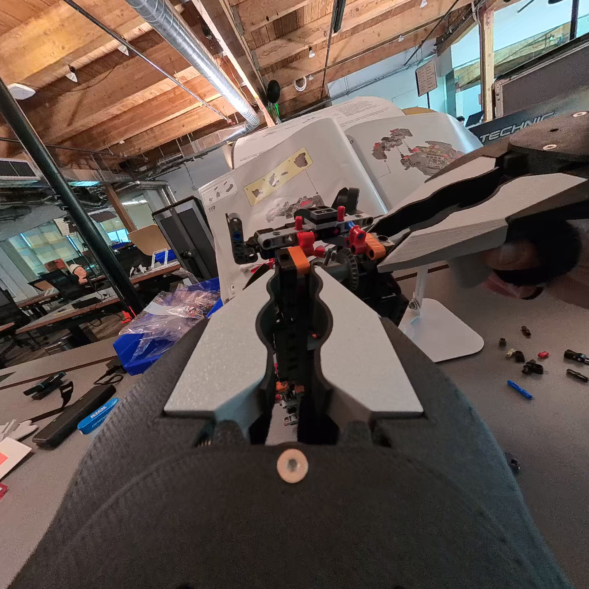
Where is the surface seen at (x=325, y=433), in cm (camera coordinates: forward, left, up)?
(19.4, -2.4, -10.9)

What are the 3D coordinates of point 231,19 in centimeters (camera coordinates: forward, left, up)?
(297.8, 76.4, 331.5)

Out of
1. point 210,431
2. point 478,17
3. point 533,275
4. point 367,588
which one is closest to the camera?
point 367,588

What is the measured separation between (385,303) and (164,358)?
0.444 ft

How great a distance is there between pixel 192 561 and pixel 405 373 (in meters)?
0.06

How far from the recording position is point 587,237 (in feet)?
0.43

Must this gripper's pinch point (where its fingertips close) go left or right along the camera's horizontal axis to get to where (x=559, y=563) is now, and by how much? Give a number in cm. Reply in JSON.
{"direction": "right", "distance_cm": 17.2}

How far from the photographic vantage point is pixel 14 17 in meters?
2.56

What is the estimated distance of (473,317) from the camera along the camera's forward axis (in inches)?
15.38

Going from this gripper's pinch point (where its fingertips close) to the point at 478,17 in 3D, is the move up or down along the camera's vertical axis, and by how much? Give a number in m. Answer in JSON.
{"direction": "up", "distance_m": 5.293}

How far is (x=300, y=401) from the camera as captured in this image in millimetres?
178

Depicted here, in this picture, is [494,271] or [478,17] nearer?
[494,271]

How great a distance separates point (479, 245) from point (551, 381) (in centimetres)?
25.0

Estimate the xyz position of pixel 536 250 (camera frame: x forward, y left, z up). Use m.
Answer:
(0.135, -0.132, 0.024)

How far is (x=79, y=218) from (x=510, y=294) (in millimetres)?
1135

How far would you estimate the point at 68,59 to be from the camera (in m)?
2.80

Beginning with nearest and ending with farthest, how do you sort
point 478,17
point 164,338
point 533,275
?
point 533,275 < point 164,338 < point 478,17

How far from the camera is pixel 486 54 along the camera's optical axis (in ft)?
15.42

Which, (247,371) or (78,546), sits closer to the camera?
(78,546)

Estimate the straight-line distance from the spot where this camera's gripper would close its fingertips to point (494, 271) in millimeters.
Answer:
127

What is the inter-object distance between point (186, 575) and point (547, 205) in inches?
7.12

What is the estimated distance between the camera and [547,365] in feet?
0.93

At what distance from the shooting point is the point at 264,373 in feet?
0.24

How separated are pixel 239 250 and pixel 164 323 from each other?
0.46m

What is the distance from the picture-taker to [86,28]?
2.62m

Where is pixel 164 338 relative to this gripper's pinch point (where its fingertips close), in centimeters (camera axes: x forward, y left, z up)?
(36.2, 27.1, -10.6)

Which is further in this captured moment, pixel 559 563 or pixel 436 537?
pixel 559 563
